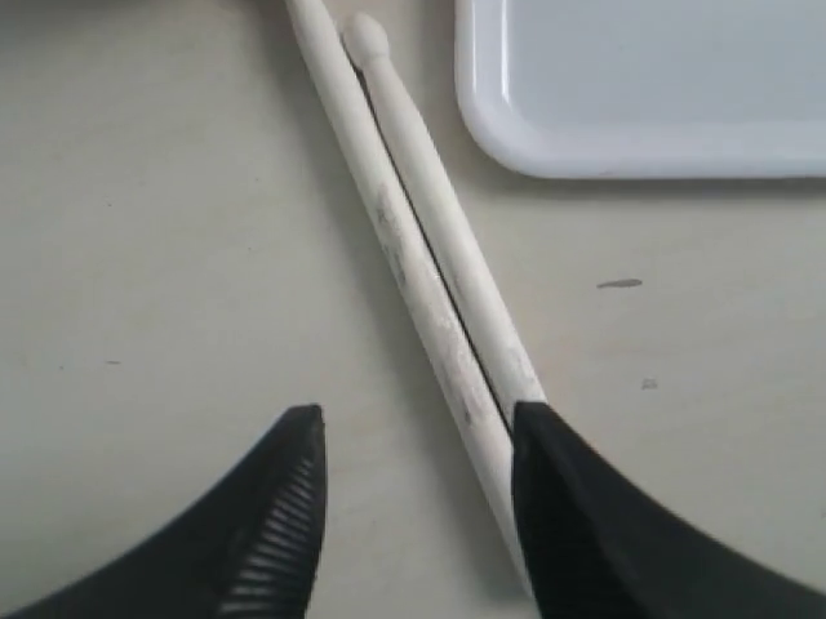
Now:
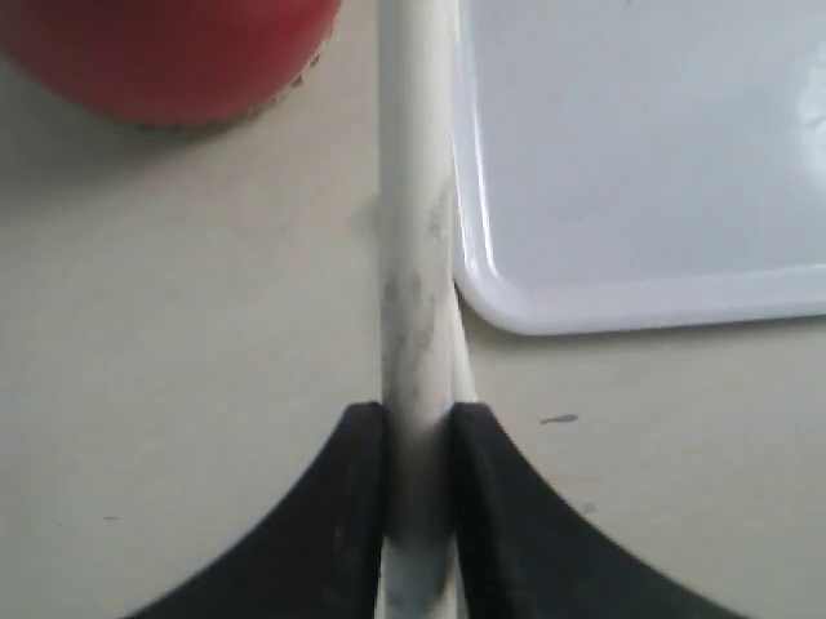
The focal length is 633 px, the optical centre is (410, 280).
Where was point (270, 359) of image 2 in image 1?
[284, 203]
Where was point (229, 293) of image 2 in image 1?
[238, 126]
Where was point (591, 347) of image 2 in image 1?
[664, 201]
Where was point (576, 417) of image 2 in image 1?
[639, 282]
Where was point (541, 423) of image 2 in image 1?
[597, 287]
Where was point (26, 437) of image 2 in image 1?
[24, 277]
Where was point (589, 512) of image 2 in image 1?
[650, 388]
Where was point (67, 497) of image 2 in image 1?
[68, 341]
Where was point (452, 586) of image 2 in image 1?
moved
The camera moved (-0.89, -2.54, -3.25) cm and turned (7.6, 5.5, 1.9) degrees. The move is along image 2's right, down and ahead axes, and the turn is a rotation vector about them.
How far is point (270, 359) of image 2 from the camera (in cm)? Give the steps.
In image 1: (284, 203)
Lens distortion: small
Without the rotation = (284, 203) rotated by (-7.6, -5.5, -1.9) degrees = (219, 292)
Shift in y = 292 - 359 = -67 px
Pixels from centre = 292 - 280 = 12 px
Depth = (focal length × move down - pixels from centre × move ahead) / shift = (633 × (-2.54) - 12 × (-3.25)) / (-67) = (-1607.82 - (-39)) / (-67) = -1568.82 / (-67) = 23.4 cm
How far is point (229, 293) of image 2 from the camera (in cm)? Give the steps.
In image 1: (238, 126)
Lens distortion: small
Without the rotation = (238, 126) rotated by (-7.6, -5.5, -1.9) degrees = (172, 216)
Shift in y = 216 - 293 = -77 px
Pixels from centre = 216 - 280 = -64 px
Depth = (focal length × move down - pixels from centre × move ahead) / shift = (633 × (-2.54) - (-64) × (-3.25)) / (-77) = (-1607.82 - 208) / (-77) = -1815.82 / (-77) = 23.6 cm
